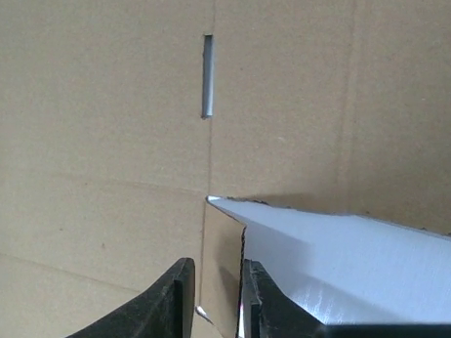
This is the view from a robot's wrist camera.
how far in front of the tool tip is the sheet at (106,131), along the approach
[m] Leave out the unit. 0.063
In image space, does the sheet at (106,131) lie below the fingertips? no
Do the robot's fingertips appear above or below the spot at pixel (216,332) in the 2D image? above
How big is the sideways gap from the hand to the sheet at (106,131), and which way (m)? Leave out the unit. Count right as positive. -0.049
